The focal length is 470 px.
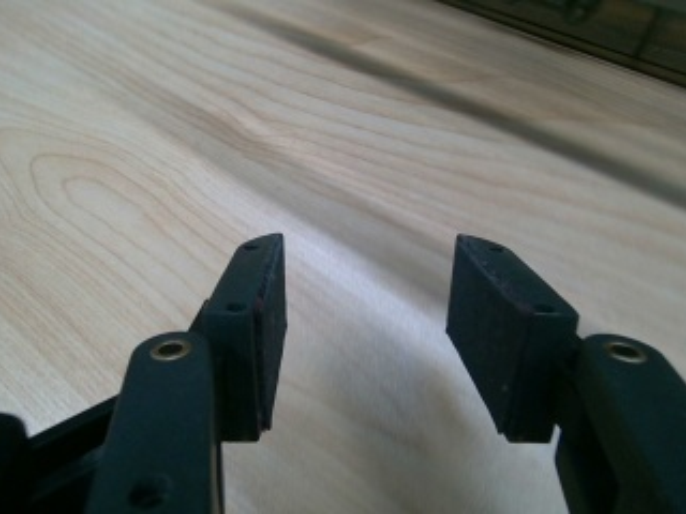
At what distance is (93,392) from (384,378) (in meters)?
0.079

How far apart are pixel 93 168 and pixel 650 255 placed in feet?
0.615

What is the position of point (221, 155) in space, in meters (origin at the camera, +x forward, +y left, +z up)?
(0.169, 0.044, 0.037)

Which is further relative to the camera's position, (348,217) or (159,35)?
(159,35)

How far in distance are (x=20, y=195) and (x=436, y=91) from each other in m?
0.159

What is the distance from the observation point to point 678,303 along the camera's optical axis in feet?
0.414

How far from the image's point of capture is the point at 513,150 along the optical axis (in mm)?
159

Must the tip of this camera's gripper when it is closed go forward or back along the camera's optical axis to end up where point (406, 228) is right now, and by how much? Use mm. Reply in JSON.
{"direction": "forward", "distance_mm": 33}

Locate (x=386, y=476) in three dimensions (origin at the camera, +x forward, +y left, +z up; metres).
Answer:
(0.108, -0.010, -0.051)

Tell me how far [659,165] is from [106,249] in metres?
0.181

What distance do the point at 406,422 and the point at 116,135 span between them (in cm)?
15.1

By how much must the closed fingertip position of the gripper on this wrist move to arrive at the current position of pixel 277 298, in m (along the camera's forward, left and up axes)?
(-0.020, 0.019, -0.002)

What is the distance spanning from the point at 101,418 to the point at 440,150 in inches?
5.22

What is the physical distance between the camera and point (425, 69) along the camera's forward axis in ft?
0.610

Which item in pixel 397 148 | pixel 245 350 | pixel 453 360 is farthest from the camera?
pixel 397 148

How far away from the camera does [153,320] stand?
13.5 cm

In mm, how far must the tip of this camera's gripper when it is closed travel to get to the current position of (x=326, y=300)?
25

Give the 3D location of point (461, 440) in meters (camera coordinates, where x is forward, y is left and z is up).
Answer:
(0.111, -0.028, -0.044)

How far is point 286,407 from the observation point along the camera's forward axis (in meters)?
0.118

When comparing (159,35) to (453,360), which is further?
(159,35)

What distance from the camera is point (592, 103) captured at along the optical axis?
0.168 m

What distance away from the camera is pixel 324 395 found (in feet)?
0.392

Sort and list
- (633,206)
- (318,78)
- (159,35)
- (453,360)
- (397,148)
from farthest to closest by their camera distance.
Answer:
(159,35), (318,78), (397,148), (633,206), (453,360)

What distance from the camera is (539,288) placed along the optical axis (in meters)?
0.079

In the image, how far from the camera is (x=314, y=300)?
134mm

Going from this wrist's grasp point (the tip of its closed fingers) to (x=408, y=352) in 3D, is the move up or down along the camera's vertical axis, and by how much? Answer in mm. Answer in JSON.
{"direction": "down", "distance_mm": 19}
